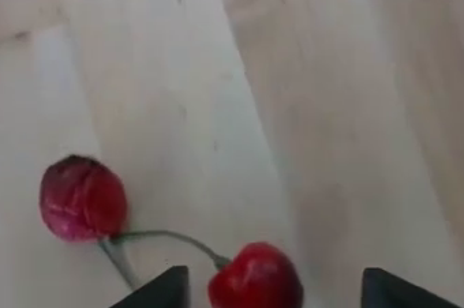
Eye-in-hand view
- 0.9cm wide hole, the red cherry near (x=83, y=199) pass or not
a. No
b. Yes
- a. No
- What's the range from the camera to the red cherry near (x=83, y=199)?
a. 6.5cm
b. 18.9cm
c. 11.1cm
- c. 11.1cm
